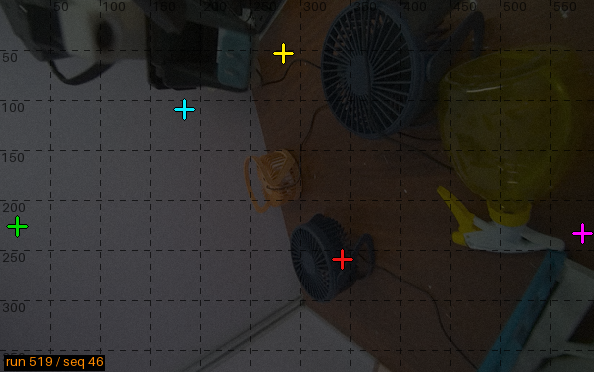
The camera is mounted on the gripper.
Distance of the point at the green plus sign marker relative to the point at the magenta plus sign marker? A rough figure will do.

86cm

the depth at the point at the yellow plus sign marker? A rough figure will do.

49cm

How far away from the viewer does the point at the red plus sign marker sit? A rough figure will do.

42cm

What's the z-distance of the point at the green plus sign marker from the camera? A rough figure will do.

50cm

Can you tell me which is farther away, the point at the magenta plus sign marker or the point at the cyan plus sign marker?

the point at the cyan plus sign marker

